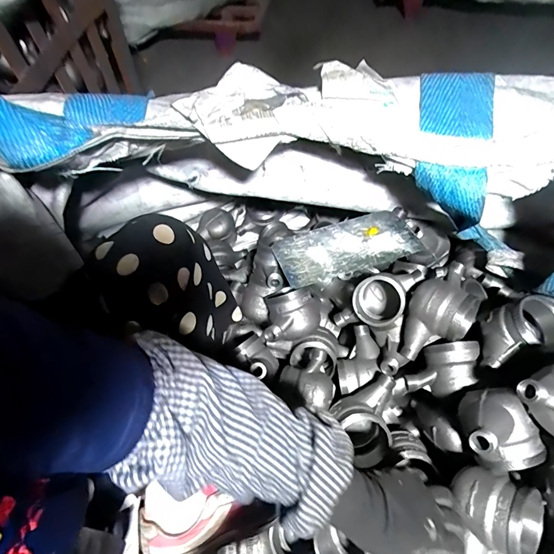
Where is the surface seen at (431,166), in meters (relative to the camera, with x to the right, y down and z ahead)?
(0.210, -0.151, 0.504)

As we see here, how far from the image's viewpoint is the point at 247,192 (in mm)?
656

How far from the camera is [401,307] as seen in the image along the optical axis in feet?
1.916

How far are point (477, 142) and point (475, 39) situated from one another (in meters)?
1.675

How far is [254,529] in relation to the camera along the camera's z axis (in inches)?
19.80

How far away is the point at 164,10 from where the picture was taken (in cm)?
127.9

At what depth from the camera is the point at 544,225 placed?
69.7cm

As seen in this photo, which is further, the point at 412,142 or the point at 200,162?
the point at 200,162

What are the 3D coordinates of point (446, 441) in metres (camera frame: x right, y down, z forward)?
(0.238, 0.231, 0.521)

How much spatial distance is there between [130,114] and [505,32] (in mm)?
1913

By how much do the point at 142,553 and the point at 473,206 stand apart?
2.002 feet

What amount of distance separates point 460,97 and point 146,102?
453 mm

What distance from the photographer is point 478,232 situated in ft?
2.092

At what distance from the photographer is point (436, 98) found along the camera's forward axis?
51.3 centimetres

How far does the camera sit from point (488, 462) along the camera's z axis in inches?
17.40

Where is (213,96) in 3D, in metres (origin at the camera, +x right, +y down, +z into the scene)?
(-0.081, -0.230, 0.473)

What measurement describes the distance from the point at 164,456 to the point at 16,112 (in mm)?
388

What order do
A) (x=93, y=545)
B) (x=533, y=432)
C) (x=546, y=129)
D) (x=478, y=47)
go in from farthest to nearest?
(x=478, y=47) → (x=546, y=129) → (x=533, y=432) → (x=93, y=545)

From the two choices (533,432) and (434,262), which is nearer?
(533,432)

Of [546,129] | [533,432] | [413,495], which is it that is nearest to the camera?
[413,495]

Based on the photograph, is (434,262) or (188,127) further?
(434,262)

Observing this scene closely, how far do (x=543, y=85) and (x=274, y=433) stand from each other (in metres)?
0.575

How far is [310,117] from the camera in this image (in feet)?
1.674
